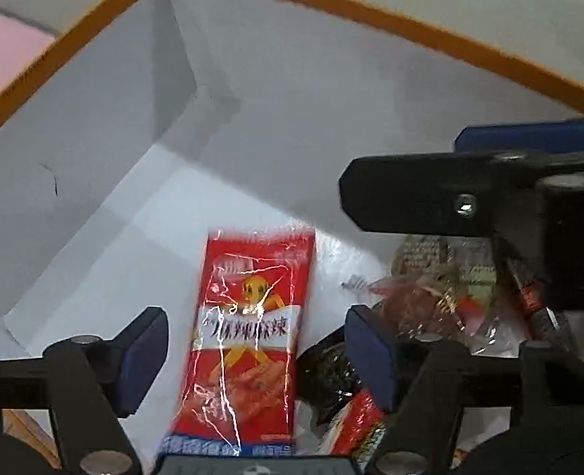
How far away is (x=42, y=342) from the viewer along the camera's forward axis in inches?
10.19

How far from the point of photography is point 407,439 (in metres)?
0.069

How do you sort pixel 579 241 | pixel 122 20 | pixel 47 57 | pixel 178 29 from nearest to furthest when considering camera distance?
pixel 579 241 < pixel 47 57 < pixel 122 20 < pixel 178 29

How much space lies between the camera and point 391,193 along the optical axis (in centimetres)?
11.3

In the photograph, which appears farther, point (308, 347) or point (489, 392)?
point (308, 347)

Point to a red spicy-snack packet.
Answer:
(249,333)

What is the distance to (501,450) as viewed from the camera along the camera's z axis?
6.2 centimetres

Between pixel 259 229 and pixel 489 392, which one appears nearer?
pixel 489 392

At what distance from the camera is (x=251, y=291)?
249mm

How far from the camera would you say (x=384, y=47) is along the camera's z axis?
0.216 metres

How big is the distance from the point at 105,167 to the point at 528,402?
0.904 feet

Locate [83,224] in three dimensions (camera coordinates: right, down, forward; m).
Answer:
(-0.129, -0.007, 0.295)

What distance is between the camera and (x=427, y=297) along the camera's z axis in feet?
0.700

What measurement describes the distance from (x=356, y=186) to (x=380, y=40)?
123 mm

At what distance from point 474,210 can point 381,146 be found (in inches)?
7.18

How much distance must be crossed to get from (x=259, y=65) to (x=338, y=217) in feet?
0.321

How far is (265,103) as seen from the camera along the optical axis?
0.306 metres

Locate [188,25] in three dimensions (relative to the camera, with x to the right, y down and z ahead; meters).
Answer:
(-0.061, -0.126, 0.279)
